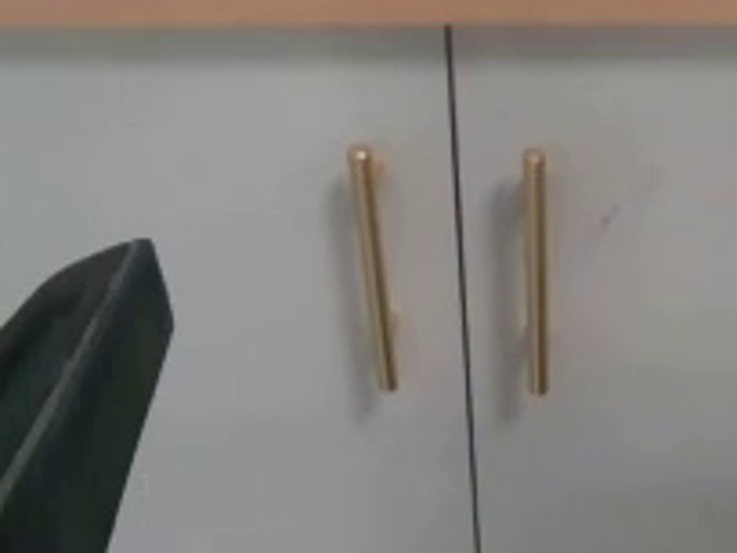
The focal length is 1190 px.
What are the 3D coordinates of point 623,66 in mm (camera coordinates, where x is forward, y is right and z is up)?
(514, 113, 93)

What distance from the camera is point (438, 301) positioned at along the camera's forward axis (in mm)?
612

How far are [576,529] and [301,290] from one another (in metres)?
0.24

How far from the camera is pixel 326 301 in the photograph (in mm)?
621

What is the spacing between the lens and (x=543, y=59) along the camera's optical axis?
1.694 ft

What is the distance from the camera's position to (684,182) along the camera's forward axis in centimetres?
54.6

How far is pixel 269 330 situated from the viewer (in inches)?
25.14

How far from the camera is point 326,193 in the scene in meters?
0.58

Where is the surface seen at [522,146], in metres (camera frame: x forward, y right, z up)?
(0.547, 0.072, 0.060)

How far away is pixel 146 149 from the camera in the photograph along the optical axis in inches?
22.63

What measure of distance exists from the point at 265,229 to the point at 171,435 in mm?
163

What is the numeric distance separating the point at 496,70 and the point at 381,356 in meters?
0.16

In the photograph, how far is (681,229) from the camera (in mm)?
564

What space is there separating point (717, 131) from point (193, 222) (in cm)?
25.8

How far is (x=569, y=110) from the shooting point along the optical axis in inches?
20.89

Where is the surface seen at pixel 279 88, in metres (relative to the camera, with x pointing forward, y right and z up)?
(0.544, -0.038, 0.084)

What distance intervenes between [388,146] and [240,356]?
162 mm

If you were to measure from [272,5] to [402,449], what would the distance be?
0.28 metres
